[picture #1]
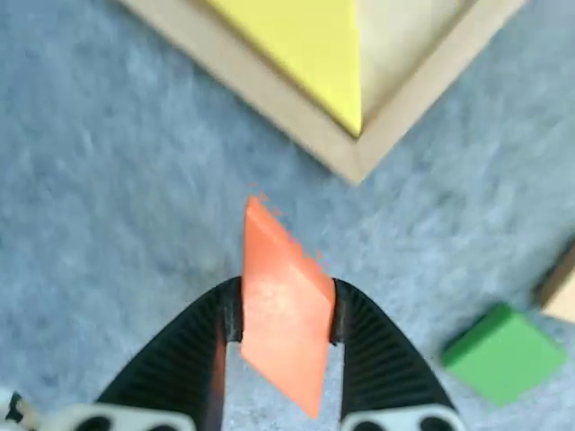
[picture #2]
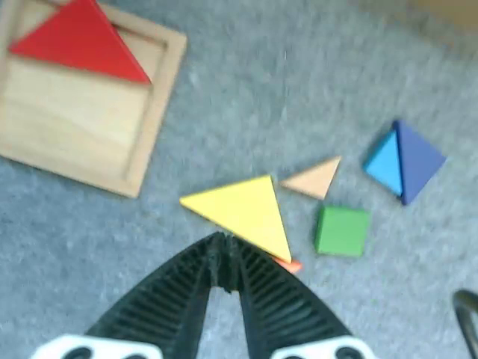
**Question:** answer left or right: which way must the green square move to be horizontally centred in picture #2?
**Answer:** Left.

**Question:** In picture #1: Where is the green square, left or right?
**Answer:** Right.

